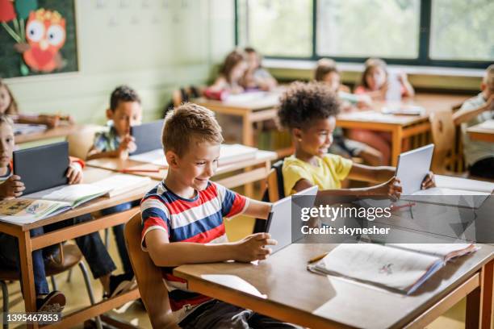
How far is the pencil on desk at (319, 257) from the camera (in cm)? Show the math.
Endpoints: (307, 262), (328, 253)
True size ~ 5.7 cm
Apparent size = sqrt((328 - 307)**2 + (262 - 253)**2) = 23 px
Focal length ~ 630 px
Distance from the camera = focal length * true size / apparent size = 630 * 5.7 / 23 = 156.1 cm
